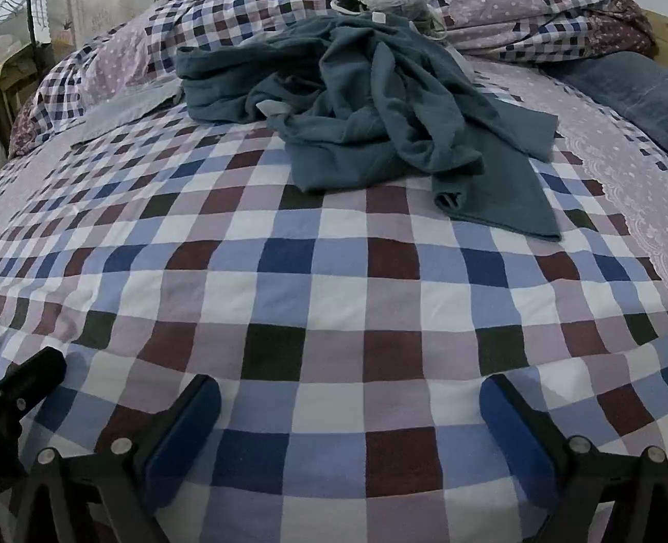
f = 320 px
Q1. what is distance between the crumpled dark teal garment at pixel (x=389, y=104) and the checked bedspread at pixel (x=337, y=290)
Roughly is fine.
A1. around 12 centimeters

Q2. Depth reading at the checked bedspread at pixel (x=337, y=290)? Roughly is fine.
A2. around 14 centimeters

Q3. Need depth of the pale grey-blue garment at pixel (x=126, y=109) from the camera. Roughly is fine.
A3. around 39 centimeters

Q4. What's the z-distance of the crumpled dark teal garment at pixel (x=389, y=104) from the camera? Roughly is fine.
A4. around 17 centimeters

